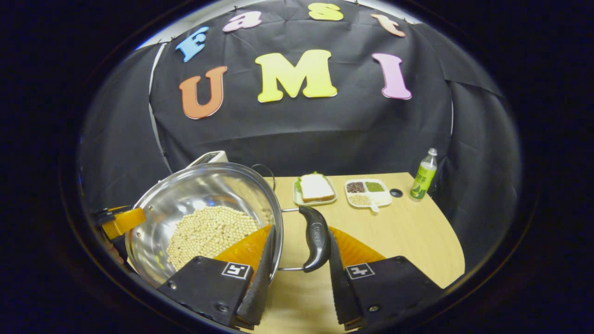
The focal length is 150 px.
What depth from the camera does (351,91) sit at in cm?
56.1

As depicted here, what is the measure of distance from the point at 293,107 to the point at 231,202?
0.55 metres

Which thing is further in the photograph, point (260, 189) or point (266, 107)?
point (266, 107)

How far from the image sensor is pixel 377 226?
1.206ft

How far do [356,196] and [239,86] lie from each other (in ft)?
2.38

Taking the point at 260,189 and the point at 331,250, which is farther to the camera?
the point at 260,189

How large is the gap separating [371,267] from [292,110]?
680mm

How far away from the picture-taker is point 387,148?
0.67 meters

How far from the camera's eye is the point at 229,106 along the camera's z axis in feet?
1.94

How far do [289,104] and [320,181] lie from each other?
16.10 inches

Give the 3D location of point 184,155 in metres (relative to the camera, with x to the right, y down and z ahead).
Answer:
(-0.653, -0.100, 0.664)

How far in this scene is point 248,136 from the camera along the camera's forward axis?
674mm

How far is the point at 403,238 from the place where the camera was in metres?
0.30

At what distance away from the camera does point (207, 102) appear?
557 millimetres

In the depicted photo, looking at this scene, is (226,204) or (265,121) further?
(265,121)

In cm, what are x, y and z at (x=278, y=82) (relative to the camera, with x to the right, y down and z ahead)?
(-9.3, -45.6, 56.3)

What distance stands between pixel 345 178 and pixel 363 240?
1.091ft

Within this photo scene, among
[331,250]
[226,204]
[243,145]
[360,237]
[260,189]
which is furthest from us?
[243,145]

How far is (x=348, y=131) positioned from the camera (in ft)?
2.15

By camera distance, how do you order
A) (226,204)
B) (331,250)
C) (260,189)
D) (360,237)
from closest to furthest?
1. (331,250)
2. (260,189)
3. (226,204)
4. (360,237)

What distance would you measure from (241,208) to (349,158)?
24.73 inches

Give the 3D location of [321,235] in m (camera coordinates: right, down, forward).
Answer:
(0.020, 0.064, 0.117)

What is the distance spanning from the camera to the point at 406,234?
30.9 cm
